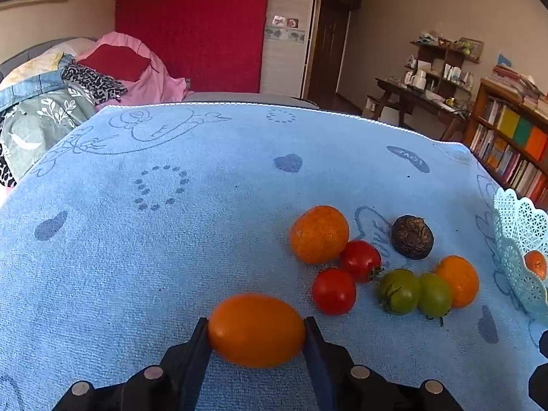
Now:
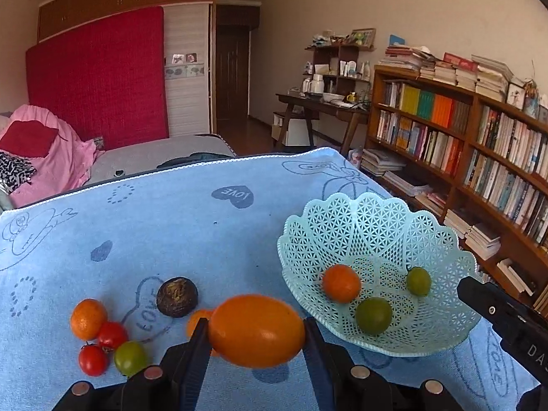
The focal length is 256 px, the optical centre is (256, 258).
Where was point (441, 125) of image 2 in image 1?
[533, 156]
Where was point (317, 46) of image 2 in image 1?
[423, 43]
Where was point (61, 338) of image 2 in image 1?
[253, 253]
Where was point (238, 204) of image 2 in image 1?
[418, 167]
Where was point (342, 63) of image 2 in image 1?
[447, 66]
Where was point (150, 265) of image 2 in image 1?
[361, 195]
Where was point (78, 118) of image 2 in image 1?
[167, 56]
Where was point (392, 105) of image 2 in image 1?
[490, 122]
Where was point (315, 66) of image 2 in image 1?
[419, 62]
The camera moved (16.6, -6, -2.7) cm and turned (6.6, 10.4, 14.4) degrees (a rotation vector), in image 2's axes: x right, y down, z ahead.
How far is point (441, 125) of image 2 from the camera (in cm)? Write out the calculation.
Same point in image 1: (533, 156)
Lens distortion: too large to triangulate
Depth ≈ 103.5 cm
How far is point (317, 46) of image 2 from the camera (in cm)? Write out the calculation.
Same point in image 1: (423, 43)
Lens distortion: too large to triangulate
Depth ≈ 184.6 cm
